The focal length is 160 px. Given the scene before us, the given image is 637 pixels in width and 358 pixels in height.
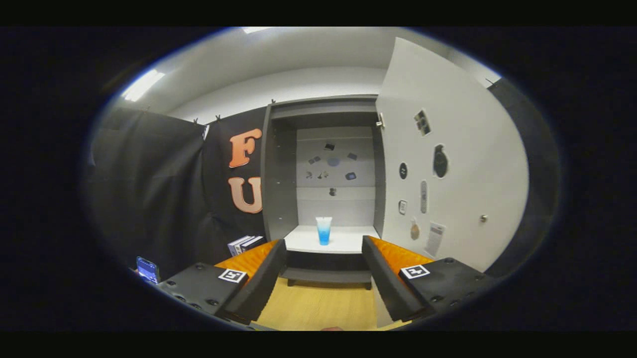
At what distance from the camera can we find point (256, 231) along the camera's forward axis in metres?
0.915

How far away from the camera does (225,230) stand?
956mm

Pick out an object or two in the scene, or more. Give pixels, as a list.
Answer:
- cup [324,230]
- cabinet door [458,149]
- phone [147,269]

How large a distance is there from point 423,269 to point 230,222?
112.1cm

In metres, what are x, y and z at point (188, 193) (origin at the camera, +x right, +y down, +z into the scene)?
(-0.940, 0.066, 0.867)

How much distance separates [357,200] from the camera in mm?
788

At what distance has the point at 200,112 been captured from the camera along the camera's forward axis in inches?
51.32

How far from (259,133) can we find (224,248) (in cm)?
93.1

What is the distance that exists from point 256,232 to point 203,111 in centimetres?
165.7

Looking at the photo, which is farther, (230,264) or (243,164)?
(243,164)

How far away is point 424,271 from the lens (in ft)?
0.228

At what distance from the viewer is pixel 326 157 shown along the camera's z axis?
2.598 ft

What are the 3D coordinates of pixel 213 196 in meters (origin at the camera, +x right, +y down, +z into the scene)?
(-0.751, 0.088, 0.945)

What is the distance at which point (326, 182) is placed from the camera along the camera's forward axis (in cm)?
80.2

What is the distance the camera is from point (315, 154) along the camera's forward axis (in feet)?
2.617

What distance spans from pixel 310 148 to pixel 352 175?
25.9 cm
